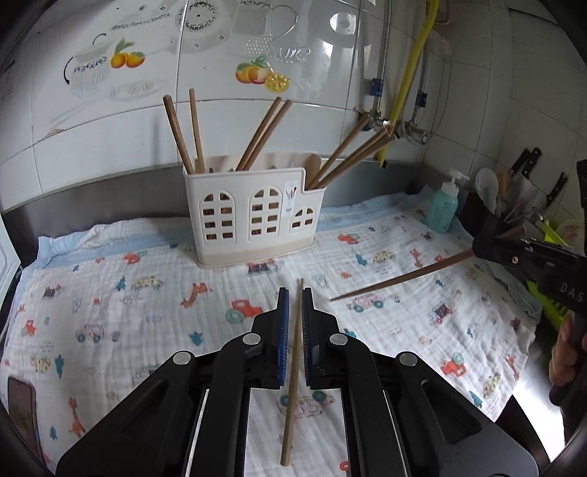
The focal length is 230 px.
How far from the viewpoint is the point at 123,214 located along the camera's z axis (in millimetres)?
325

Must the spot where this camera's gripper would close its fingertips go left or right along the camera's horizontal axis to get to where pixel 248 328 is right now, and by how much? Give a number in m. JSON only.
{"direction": "left", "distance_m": 0.054}

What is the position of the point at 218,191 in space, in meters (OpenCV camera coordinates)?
(-0.090, -0.053, 0.249)

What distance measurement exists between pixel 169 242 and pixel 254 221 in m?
0.17

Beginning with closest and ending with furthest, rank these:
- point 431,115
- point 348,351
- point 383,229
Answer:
point 348,351, point 383,229, point 431,115

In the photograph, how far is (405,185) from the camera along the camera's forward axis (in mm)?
590

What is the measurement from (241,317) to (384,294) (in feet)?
0.66

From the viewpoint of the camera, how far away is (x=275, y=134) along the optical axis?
0.39 metres

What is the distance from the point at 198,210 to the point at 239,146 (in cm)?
18.3

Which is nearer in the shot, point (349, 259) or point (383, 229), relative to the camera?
point (349, 259)

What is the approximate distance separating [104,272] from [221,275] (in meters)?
0.20

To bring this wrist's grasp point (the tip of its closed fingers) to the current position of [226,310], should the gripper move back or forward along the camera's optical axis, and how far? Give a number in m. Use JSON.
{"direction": "forward", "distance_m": 0.124}

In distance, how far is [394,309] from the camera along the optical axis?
282 millimetres

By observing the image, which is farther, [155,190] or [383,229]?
[383,229]

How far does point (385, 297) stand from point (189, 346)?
26.4 centimetres

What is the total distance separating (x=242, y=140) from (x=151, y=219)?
0.22 m

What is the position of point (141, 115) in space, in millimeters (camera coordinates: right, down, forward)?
(-256, -203, 270)

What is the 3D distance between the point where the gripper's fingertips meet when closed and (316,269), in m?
0.21

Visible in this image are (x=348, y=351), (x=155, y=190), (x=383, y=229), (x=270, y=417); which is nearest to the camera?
(x=348, y=351)

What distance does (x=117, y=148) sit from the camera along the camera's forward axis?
0.28m

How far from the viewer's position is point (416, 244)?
418 mm

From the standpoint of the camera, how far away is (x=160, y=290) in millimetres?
257

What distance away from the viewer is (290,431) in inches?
5.80

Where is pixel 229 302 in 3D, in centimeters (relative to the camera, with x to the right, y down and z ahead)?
(-8.3, 8.1, 26.4)

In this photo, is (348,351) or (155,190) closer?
(348,351)

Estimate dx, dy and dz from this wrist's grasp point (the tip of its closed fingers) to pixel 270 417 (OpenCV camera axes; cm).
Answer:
(-2.3, 13.1, 2.8)

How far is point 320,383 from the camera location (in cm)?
6.6
